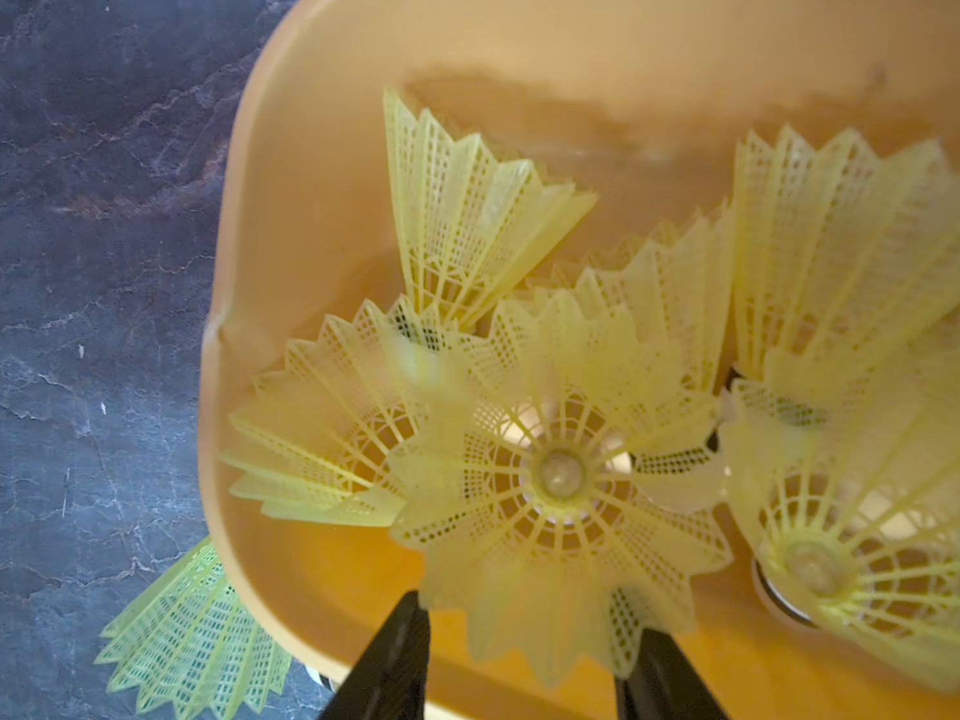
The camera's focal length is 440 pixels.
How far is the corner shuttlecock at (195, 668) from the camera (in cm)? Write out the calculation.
Actual size ≈ 5.1 cm
Edges: (143, 592), (230, 719)
Size in pixels = √((230 - 143)² + (719 - 592)²) = 154 px
Distance = focal length · actual size / size in pixels = 440 · 5.1 / 154 = 14.6 cm
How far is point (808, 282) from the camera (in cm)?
9.8
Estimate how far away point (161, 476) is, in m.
0.207
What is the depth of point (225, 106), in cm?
18.8
